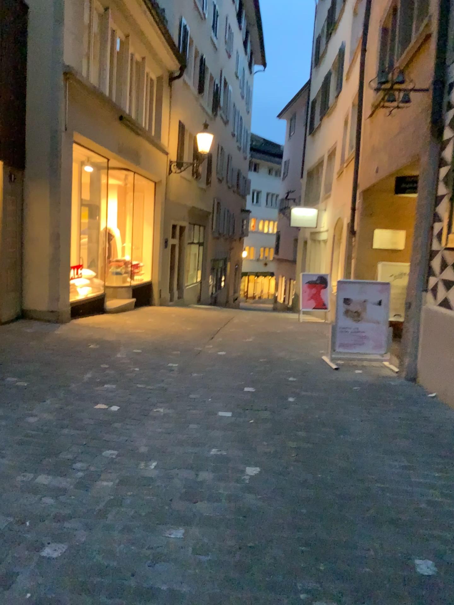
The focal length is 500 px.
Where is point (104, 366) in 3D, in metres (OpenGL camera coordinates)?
(-1.20, -0.69, -4.93)

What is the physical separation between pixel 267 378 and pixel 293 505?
2.50 metres

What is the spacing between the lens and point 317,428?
3602 mm

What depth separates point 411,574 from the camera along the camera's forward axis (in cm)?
201

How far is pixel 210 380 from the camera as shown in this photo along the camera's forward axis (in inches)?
187

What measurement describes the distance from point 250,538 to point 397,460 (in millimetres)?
1293

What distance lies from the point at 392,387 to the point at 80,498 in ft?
10.7

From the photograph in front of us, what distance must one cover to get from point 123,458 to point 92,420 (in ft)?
2.14

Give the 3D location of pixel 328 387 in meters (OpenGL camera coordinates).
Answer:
(0.96, -0.86, -4.70)

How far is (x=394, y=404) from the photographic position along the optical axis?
4246 millimetres

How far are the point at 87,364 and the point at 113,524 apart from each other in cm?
285

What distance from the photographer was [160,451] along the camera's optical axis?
10.1ft

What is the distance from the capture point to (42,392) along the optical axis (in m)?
4.01

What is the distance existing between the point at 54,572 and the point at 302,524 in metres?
1.08

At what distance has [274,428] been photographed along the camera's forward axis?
356 cm

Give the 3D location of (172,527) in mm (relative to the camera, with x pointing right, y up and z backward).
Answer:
(-240, -1039, -2262)

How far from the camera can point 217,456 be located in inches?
120

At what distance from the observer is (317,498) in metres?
2.56
